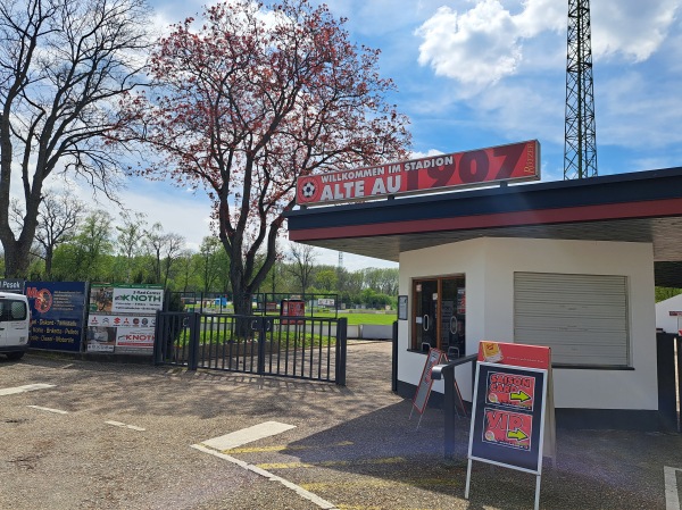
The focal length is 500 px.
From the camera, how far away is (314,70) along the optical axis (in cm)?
1931

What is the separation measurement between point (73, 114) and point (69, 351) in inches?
510

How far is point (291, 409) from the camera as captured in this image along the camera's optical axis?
850 cm

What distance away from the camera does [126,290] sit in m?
13.6

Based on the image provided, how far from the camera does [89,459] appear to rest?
5723mm

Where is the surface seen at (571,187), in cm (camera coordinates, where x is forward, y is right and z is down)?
(660, 305, -89)

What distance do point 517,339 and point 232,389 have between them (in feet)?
18.8

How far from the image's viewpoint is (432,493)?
16.2 ft

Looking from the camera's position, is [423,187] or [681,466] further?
[423,187]

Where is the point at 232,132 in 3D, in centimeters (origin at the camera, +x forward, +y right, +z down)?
(1930, -420, -476)

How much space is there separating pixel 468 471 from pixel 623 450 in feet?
10.2

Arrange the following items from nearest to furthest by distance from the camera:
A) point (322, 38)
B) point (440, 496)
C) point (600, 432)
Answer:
point (440, 496) < point (600, 432) < point (322, 38)

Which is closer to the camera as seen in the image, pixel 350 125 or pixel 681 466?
pixel 681 466

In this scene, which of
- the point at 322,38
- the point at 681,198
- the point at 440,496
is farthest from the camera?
the point at 322,38

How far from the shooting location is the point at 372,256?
39.2ft

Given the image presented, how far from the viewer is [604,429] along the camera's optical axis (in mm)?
7820

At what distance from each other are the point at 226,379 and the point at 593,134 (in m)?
39.7

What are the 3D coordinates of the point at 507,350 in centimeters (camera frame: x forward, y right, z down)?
(541, 181, 104)

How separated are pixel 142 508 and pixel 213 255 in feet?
182

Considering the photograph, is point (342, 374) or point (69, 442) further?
point (342, 374)

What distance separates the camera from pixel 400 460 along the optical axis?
233 inches

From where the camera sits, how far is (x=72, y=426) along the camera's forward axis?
713 centimetres

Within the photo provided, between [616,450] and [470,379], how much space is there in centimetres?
230
